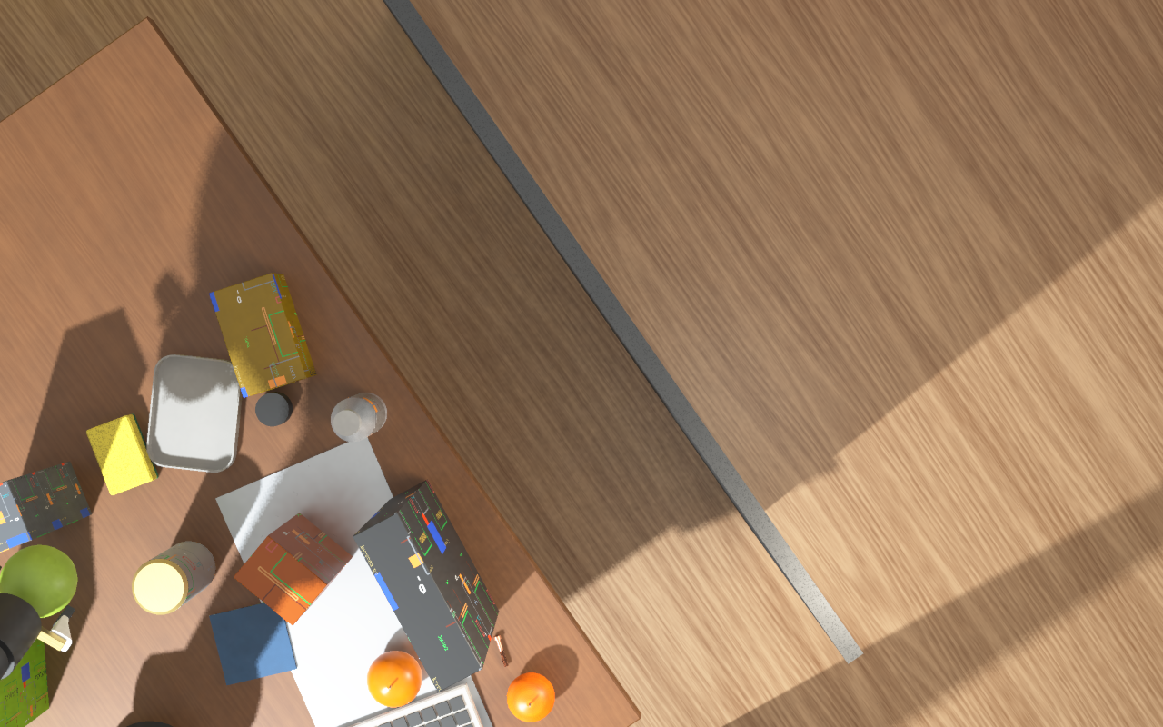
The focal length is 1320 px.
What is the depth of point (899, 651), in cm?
232.2
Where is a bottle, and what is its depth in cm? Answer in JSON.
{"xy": [358, 416], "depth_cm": 151.2}
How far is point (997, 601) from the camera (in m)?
2.317
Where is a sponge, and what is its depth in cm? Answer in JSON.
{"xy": [122, 453], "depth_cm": 162.1}
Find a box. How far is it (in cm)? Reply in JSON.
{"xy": [293, 567], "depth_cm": 148.5}
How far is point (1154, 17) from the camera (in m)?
2.269
